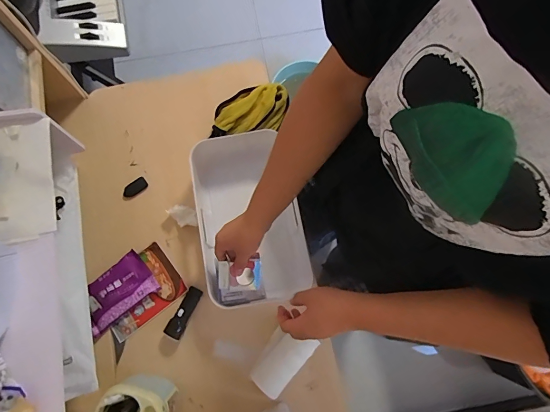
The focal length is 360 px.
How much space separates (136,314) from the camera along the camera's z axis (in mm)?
649

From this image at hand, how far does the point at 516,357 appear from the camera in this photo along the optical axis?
13.36 inches

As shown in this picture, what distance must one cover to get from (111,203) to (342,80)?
1.683 ft

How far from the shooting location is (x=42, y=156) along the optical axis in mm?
427

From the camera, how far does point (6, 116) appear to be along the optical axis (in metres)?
0.419

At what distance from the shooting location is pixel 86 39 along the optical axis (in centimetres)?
83.8

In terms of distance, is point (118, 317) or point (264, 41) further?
point (264, 41)

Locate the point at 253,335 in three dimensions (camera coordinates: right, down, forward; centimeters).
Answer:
(-4.0, 23.7, 65.0)

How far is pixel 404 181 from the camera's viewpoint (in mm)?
311

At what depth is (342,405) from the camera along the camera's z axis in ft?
4.133

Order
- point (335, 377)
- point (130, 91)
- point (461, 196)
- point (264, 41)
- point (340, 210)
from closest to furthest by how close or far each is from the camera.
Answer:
point (461, 196) → point (340, 210) → point (130, 91) → point (335, 377) → point (264, 41)

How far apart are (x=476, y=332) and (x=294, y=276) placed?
1.104ft

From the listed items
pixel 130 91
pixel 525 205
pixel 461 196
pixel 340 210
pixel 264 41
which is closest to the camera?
pixel 525 205

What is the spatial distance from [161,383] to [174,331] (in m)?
0.087

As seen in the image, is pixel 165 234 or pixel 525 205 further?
pixel 165 234

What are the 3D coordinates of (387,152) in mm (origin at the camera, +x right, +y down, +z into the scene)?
(96, -46, 314)

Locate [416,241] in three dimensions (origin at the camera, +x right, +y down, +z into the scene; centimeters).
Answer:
(16.2, 4.1, 42.3)

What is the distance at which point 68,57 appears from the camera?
833mm

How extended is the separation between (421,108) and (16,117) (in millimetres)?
456

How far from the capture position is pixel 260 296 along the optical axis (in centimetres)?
61.6

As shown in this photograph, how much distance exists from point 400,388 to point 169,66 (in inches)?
62.19

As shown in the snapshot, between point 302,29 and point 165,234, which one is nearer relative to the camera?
point 165,234

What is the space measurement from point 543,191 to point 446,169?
0.208ft
